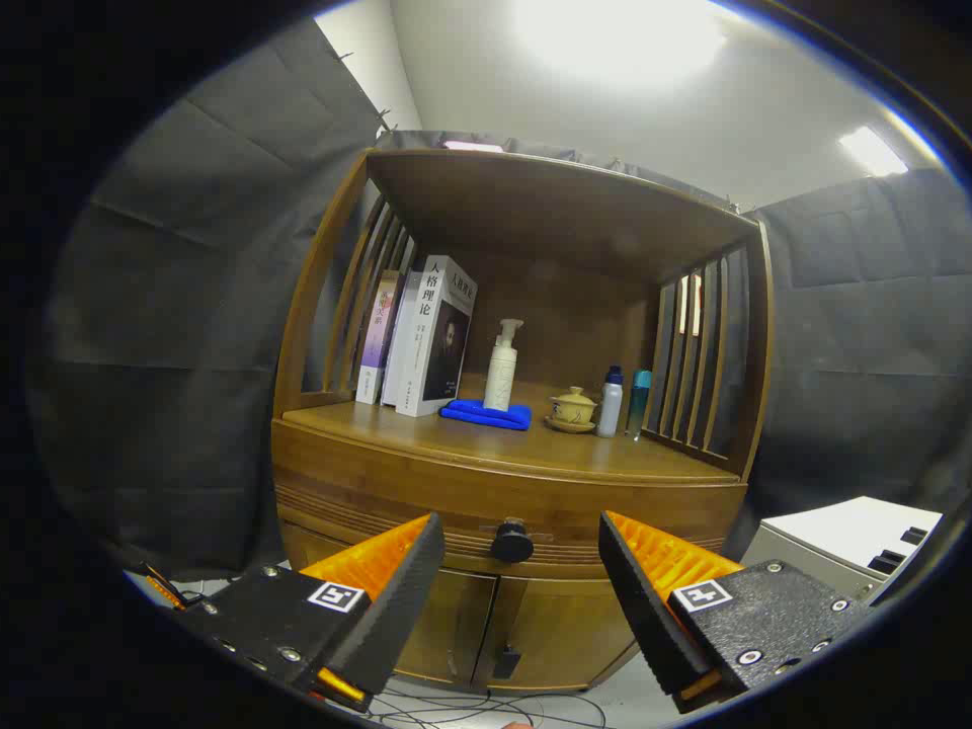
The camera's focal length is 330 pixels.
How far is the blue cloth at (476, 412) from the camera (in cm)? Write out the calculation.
Physical size ≈ 13.2 cm
Edges: (443, 408), (531, 419)
Apparent size = sqrt((531 - 443)^2 + (419 - 408)^2) = 89 px
Depth = focal length * physical size / apparent size = 330 * 13.2 / 89 = 48.9 cm
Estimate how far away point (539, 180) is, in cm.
34.9
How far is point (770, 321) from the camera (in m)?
0.309
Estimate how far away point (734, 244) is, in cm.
38.5
